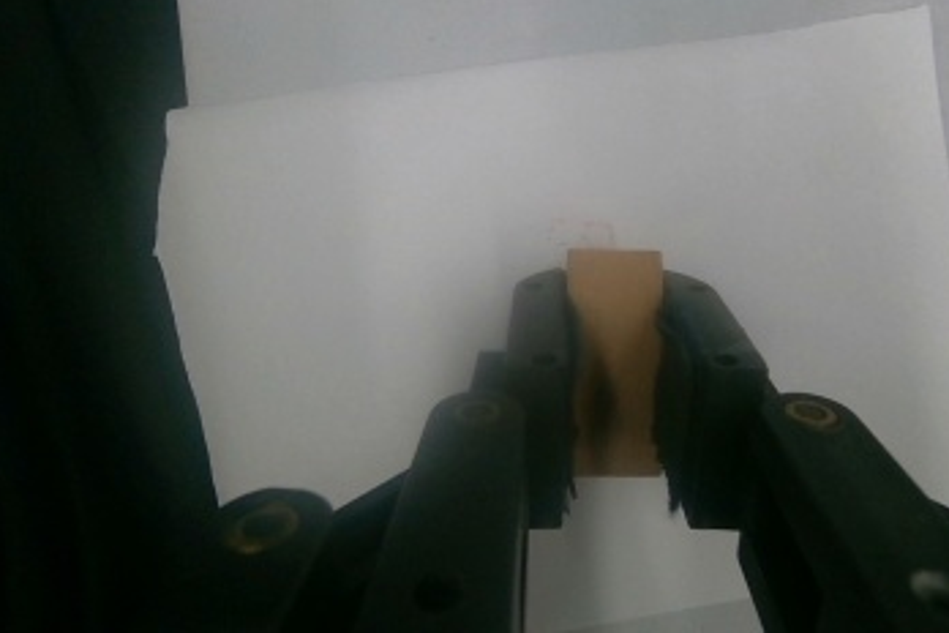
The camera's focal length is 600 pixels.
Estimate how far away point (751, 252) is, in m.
0.118
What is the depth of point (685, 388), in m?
0.078
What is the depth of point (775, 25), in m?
0.121
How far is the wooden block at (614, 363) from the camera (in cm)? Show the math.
Actual span ~ 3.5 cm
Opposite edges: (614, 252), (614, 473)
Span in the image = 473 - 252 = 221 px
Distance from the camera = focal length * actual span / span in the image = 600 * 3.5 / 221 = 9.5 cm
